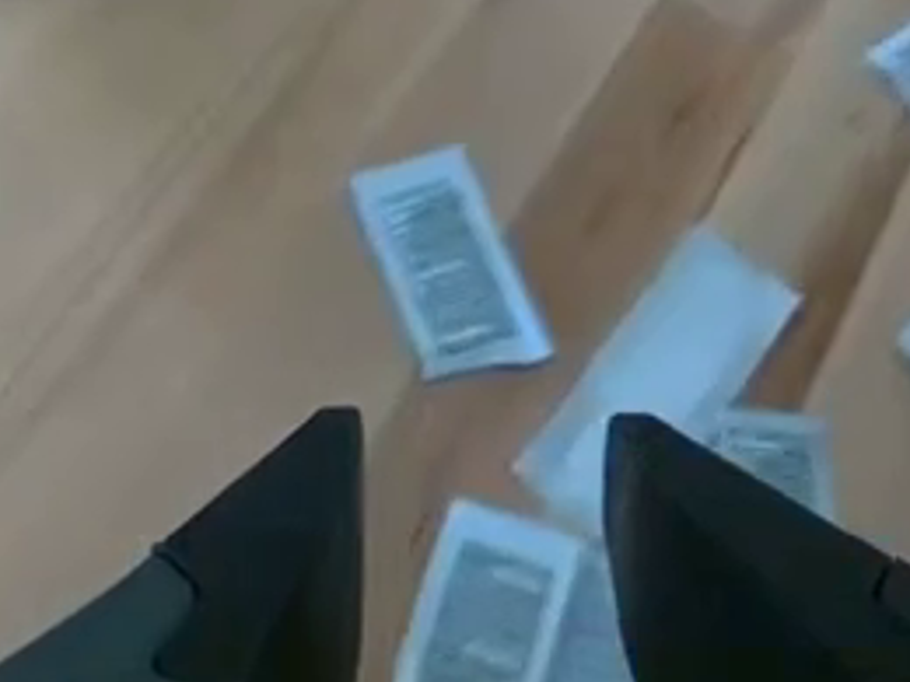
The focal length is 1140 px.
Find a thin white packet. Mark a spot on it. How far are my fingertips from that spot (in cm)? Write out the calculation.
Where the fingertips would meet: pixel (504, 477), depth ≈ 11.0 cm
Thin white packet: pixel (418, 197), depth ≈ 30.1 cm
Ahead = object depth − fingertip depth = 30.1 − 11.0 = 19.1 cm
Right of the fingertips ≈ -0.5 cm
Down from the fingertips ≈ -4.1 cm
Distance = √(ahead² + right² + down²) = √(19.1² + (-0.5)² + (-4.1)²) = 19.5 cm
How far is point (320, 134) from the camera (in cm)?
30.6
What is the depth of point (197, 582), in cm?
7.0
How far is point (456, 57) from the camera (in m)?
0.32
